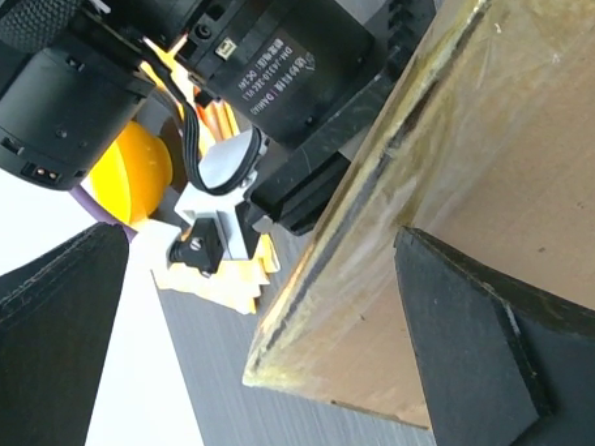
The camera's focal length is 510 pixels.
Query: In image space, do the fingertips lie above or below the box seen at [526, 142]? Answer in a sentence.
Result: In the photo, the fingertips are below the box seen at [526, 142].
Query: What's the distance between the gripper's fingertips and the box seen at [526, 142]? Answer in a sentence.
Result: The distance from the fingertips to the box seen at [526, 142] is 2.9 in.
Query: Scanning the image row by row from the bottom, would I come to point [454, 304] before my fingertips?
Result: Yes.
